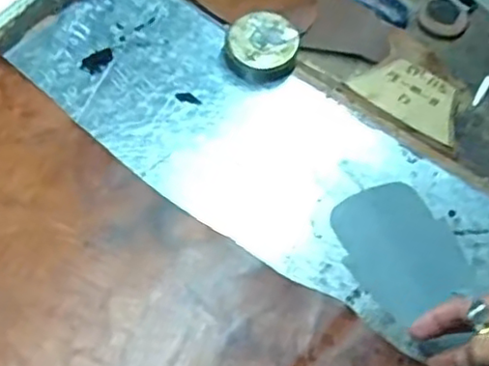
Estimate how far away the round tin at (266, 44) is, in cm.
67.5
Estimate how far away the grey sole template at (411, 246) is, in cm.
59.3
